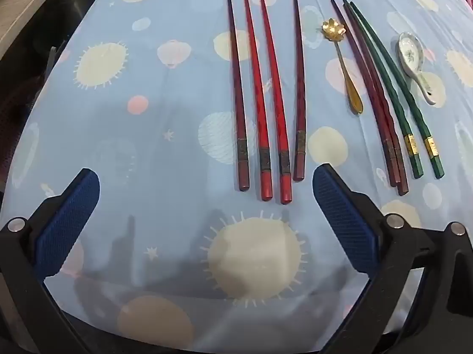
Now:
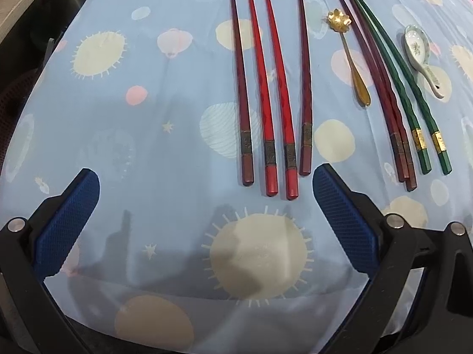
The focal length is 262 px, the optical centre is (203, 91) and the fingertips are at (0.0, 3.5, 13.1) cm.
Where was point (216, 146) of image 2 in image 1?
[213, 153]
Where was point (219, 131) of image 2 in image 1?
[217, 139]
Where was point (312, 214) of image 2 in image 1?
[305, 218]
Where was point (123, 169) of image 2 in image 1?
[125, 175]
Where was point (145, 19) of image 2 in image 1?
[146, 30]
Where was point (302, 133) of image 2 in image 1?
[296, 140]
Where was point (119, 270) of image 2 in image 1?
[123, 272]
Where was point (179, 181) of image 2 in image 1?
[179, 186]
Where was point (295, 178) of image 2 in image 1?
[289, 183]
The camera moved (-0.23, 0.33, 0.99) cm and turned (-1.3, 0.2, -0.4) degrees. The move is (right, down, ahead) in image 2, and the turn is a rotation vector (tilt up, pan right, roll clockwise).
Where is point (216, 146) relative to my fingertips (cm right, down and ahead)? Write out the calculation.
In image 1: (213, 153)
Lens distortion: small
With the camera's turn undone = (213, 153) rotated by (1.3, -0.2, 0.4) degrees = (212, 147)
Parallax in x = 212 - 216 = -4 px, too small to triangulate
Depth by eye ≈ 18.7 cm
Right of the camera = (x - centre x) × depth / focal length = (216 - 203) × 18.7 / 262 = 0.9 cm
Down from the camera = (y - centre y) × depth / focal length = (146 - 91) × 18.7 / 262 = 3.9 cm
From the fingertips = (right, down, depth) - fingertips = (0.9, 3.9, 18.7) - (0.0, 3.5, 13.1) = (0.9, 0.4, 5.6) cm
Between the fingers? no
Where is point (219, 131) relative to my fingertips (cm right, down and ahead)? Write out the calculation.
In image 1: (217, 139)
Lens distortion: small
With the camera's turn undone = (217, 139) rotated by (1.3, -0.2, 0.4) degrees = (216, 133)
Parallax in x = 216 - 219 = -3 px, too small to triangulate
Depth by eye ≈ 19.4 cm
Right of the camera = (x - centre x) × depth / focal length = (219 - 203) × 19.4 / 262 = 1.2 cm
Down from the camera = (y - centre y) × depth / focal length = (131 - 91) × 19.4 / 262 = 3.0 cm
From the fingertips = (right, down, depth) - fingertips = (1.2, 3.0, 19.4) - (0.0, 3.5, 13.1) = (1.2, -0.5, 6.3) cm
Between the fingers? no
